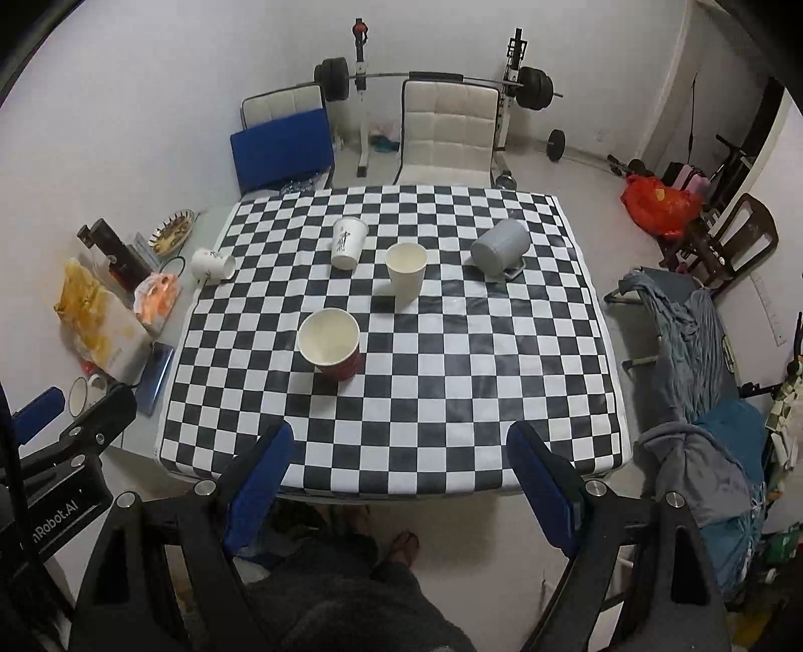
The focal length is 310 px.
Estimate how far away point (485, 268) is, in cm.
58.1
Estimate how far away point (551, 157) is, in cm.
202.9
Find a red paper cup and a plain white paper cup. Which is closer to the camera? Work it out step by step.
Red paper cup: at (330, 331), depth ≈ 42.7 cm
Plain white paper cup: at (350, 231), depth ≈ 56.9 cm
Comparison: 42.7 < 56.9
Closer: red paper cup
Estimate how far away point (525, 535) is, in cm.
95.5
